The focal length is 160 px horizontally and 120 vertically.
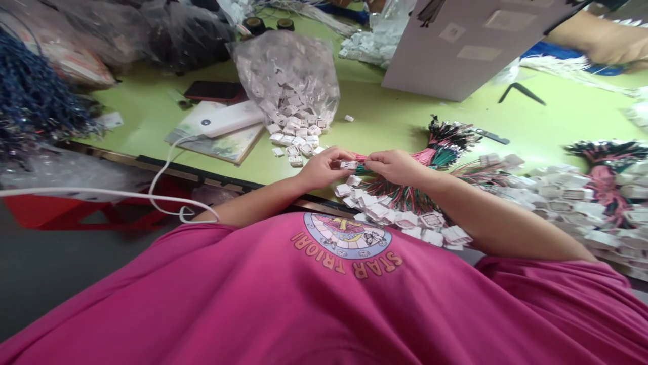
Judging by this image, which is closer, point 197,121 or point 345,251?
point 345,251

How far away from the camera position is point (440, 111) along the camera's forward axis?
1.401 ft

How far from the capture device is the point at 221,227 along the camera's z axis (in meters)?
0.260

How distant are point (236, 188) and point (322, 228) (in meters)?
0.252

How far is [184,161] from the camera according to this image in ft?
1.254

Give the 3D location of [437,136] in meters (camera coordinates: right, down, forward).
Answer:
(0.255, -0.144, 0.366)

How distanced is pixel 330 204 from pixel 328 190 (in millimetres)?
41

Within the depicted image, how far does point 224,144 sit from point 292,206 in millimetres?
254

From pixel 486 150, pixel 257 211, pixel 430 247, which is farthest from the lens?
pixel 486 150

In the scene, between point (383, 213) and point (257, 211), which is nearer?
point (383, 213)

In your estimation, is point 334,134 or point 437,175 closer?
point 437,175

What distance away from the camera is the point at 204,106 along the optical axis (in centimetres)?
39.6

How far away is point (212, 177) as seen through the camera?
0.368m

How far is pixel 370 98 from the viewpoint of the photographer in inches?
17.04

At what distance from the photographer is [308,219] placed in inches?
9.14

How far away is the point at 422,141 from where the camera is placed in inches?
15.89

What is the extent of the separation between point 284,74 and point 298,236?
456 mm

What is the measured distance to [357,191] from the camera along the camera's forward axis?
303 mm

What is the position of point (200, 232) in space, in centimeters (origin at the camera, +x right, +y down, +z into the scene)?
(-19.1, 9.7, 23.9)

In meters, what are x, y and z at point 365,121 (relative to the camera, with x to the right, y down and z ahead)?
(0.100, -0.216, 0.416)

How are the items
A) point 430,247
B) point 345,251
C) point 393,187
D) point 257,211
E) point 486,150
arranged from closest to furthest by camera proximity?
point 345,251
point 430,247
point 257,211
point 393,187
point 486,150

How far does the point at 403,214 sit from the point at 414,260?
0.088 meters

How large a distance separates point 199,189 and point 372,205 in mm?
1025
